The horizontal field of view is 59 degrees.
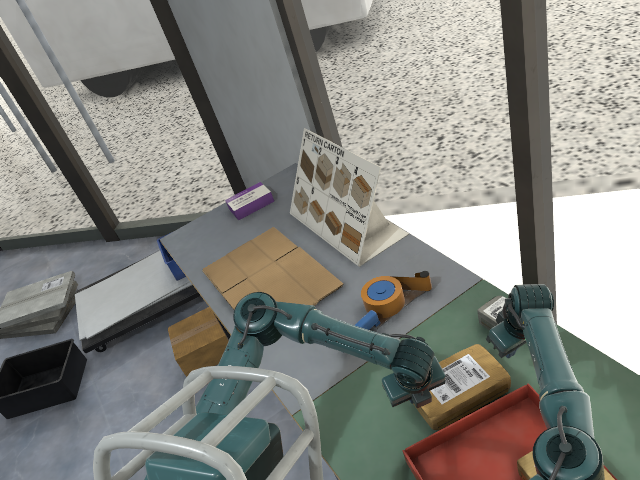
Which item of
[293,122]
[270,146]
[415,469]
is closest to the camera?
[415,469]

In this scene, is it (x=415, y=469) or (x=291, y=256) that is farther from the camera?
(x=291, y=256)

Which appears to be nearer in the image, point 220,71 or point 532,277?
point 532,277

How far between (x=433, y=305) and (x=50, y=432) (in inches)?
78.60

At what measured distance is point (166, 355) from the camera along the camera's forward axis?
9.042 ft

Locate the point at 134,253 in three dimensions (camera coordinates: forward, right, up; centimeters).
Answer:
(356.6, -116.3, -8.5)

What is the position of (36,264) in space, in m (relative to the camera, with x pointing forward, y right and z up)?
(3.795, -1.892, -0.163)

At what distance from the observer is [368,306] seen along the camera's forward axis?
1.465 meters

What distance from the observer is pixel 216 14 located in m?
2.186

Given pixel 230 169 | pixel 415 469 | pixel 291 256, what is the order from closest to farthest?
pixel 415 469 < pixel 291 256 < pixel 230 169

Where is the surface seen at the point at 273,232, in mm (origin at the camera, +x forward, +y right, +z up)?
(1906, -156, 25)

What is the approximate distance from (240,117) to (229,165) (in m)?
0.586

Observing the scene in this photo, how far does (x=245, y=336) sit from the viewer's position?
1031 millimetres

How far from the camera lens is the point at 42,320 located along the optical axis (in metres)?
3.156

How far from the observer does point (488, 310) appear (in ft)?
4.380

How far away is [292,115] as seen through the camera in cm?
206.8

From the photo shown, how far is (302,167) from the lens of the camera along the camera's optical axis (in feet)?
6.193

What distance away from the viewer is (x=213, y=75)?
2.641 meters

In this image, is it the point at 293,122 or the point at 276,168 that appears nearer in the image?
the point at 293,122

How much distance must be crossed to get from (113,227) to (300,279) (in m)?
2.397

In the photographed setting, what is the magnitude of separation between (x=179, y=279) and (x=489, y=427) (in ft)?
7.015

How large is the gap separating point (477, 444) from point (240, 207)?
119.1 cm

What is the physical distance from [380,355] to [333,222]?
2.699 feet
